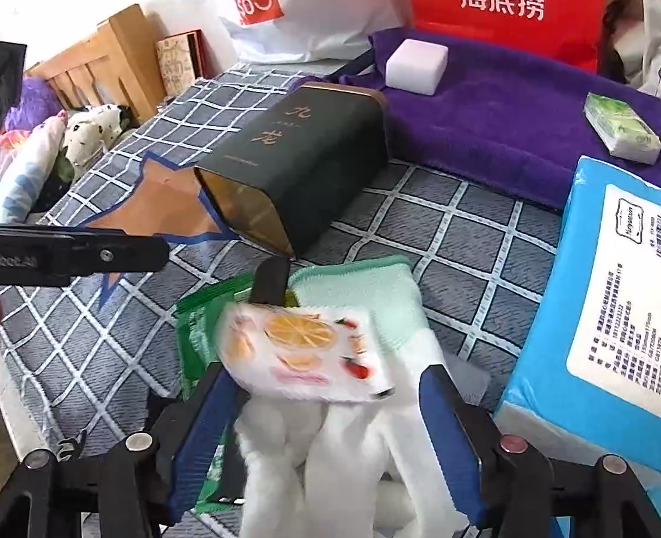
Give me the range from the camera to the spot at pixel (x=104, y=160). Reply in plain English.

Close to 383 mm.

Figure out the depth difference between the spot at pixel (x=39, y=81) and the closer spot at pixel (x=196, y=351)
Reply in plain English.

Roughly 962 mm farther from the camera.

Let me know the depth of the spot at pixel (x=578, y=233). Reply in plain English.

Approximately 142 mm.

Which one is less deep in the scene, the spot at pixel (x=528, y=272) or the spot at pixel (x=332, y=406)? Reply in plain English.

Going with the spot at pixel (x=332, y=406).

